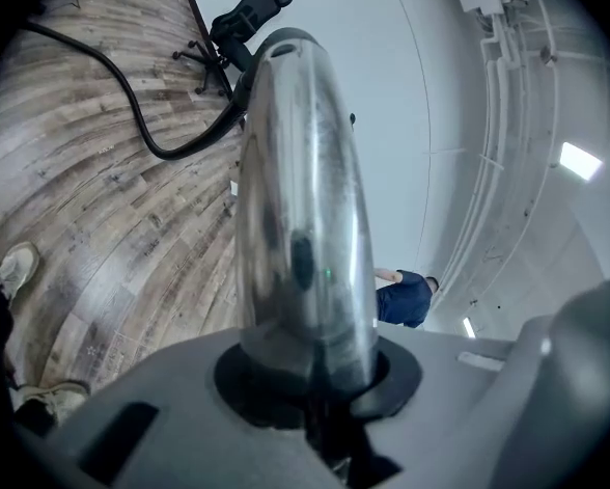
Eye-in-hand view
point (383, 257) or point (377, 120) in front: Point (377, 120).
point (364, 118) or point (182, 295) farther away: Point (364, 118).
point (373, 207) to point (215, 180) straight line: 2.0 metres.
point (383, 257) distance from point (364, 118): 2.4 metres.
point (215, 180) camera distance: 1.1 metres.
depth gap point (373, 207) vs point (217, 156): 1.0 metres.
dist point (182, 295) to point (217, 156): 1.1 metres.
